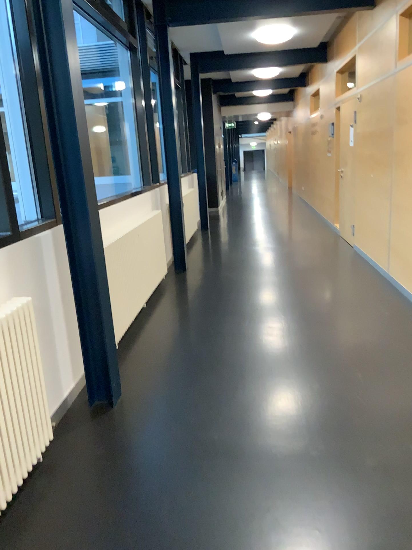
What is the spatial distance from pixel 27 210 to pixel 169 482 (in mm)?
1709

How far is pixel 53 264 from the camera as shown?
2618mm

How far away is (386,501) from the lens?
6.20ft

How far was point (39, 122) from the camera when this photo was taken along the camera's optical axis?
8.57ft

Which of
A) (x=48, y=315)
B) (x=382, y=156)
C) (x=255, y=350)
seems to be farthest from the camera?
(x=382, y=156)

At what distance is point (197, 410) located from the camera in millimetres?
2643

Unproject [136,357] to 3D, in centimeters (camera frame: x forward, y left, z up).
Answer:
(340, 51, -61)

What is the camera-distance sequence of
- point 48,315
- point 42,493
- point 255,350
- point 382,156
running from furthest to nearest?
1. point 382,156
2. point 255,350
3. point 48,315
4. point 42,493

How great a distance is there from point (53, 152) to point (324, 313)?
2612 millimetres

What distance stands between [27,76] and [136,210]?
1725mm

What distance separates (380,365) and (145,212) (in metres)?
2.54

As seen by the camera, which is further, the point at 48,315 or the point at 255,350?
the point at 255,350

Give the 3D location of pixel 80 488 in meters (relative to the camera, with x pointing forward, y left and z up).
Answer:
(2.06, 0.56, -0.96)

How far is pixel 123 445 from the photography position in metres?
2.36

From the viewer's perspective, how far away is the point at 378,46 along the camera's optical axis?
469 centimetres

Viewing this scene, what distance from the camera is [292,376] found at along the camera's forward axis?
9.76 feet

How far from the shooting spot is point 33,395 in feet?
6.83

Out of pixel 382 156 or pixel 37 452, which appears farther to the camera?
pixel 382 156

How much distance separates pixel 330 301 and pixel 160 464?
2.64 metres

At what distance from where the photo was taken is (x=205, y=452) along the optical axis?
2.27m

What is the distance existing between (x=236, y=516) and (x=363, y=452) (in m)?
0.73

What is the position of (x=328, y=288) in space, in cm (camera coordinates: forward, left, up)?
(471, -126, -13)

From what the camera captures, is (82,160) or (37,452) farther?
(82,160)
